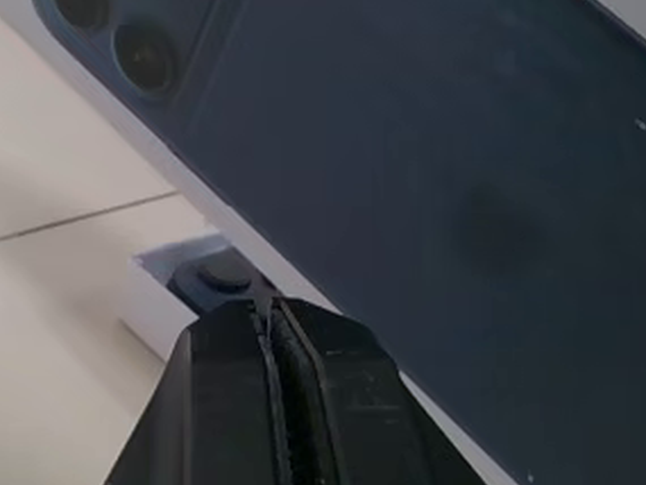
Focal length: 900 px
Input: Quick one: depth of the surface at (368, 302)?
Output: 6.3 inches
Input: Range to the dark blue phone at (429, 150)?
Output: 5.6 inches
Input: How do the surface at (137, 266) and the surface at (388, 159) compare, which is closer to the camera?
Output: The surface at (388, 159)
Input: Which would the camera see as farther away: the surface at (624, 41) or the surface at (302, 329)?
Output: The surface at (624, 41)
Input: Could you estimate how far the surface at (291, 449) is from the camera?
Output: 2.8 inches
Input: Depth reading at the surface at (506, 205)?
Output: 5.5 inches
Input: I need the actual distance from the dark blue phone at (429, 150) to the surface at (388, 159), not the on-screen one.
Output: 0.3 inches
